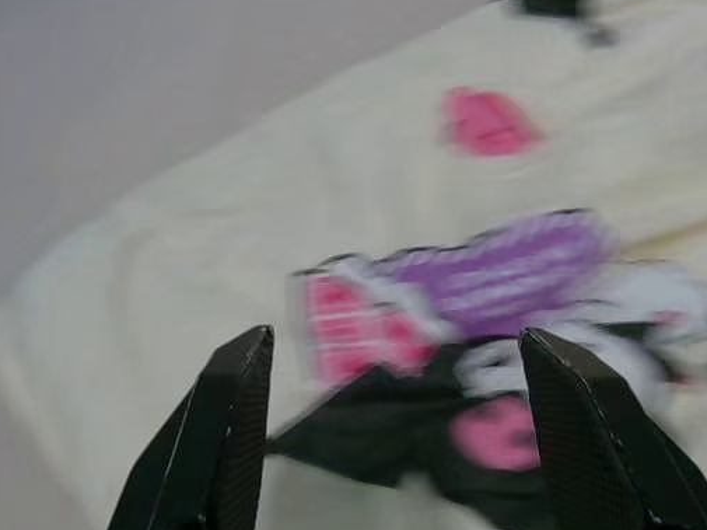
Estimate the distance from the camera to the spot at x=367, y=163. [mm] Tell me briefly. It's roughly 392 millimeters from the lens.
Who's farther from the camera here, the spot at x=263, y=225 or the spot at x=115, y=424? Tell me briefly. the spot at x=263, y=225
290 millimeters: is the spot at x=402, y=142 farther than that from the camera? yes
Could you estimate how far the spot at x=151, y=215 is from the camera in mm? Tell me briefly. Depth: 356 millimeters.
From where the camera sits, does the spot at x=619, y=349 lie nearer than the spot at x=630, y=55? yes
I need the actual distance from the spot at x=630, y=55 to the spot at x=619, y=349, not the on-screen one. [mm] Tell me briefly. I get 262 millimeters.
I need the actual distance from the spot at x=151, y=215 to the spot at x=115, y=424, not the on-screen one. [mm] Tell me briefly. About 131 millimeters, straight-line.
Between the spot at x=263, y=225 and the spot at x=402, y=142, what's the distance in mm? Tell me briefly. 116 millimeters or so.
